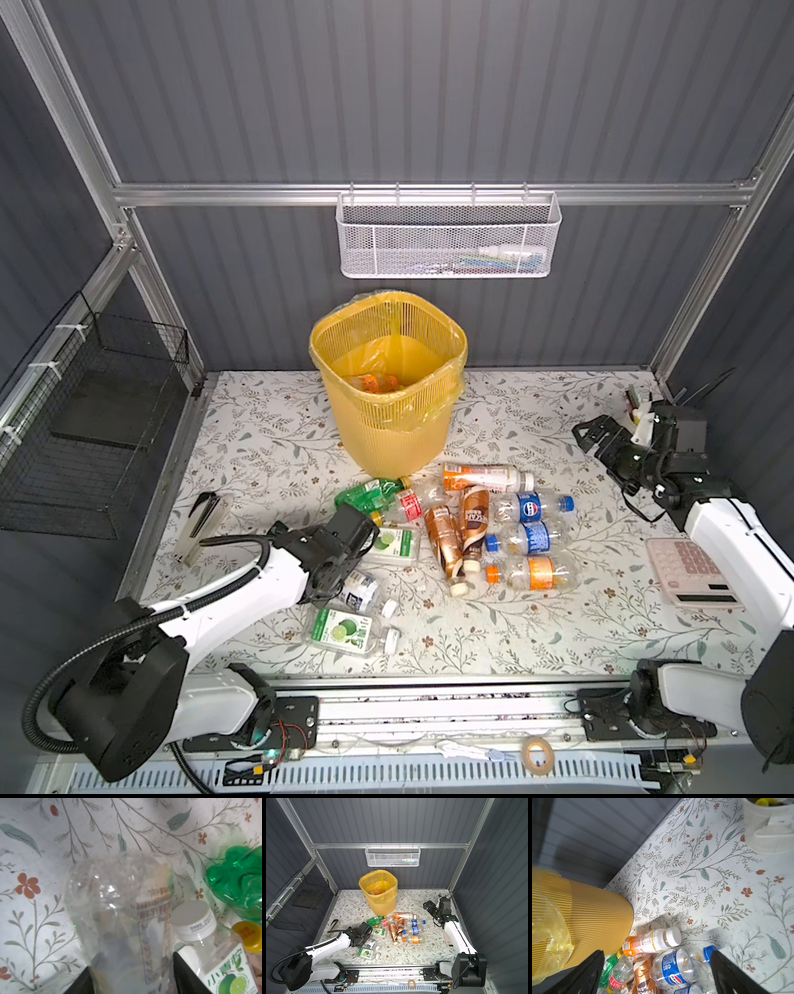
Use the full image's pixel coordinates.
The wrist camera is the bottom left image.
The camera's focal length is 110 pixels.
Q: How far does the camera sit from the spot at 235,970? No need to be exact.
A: Approx. 108 millimeters.
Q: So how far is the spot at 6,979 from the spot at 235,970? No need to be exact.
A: Approx. 221 millimeters.
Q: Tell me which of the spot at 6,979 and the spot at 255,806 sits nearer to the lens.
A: The spot at 6,979.
